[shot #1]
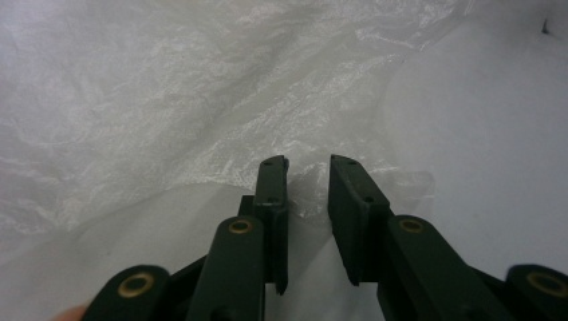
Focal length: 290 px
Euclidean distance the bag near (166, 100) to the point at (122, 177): 0.033m
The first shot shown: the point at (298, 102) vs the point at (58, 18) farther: the point at (58, 18)
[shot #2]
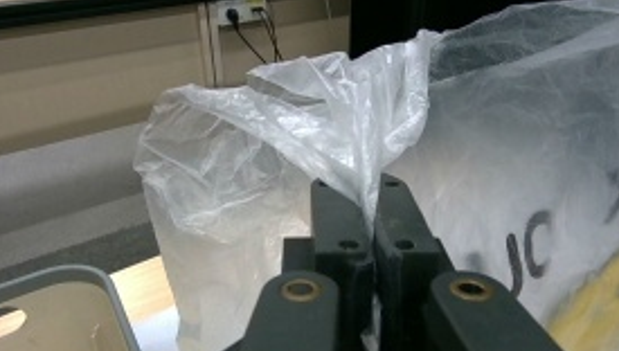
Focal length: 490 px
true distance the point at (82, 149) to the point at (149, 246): 0.889m
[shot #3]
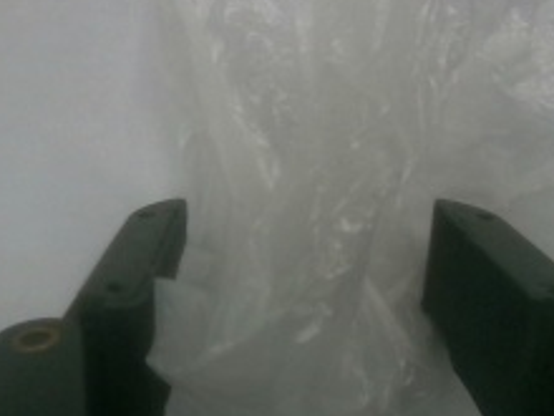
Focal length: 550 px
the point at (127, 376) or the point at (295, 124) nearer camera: the point at (127, 376)
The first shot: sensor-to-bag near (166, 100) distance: 0.110m
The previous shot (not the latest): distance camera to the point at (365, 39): 1.445m
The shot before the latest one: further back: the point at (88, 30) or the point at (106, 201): the point at (106, 201)
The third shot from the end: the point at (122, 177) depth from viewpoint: 0.098m
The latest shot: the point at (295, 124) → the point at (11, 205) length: 0.068m
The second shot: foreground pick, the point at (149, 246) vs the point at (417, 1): the point at (417, 1)
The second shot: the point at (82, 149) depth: 2.278m
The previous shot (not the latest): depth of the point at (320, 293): 0.071m
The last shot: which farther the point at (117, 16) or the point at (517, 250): the point at (117, 16)
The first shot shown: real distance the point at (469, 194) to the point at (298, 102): 0.076m
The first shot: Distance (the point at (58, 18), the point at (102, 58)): 0.037m
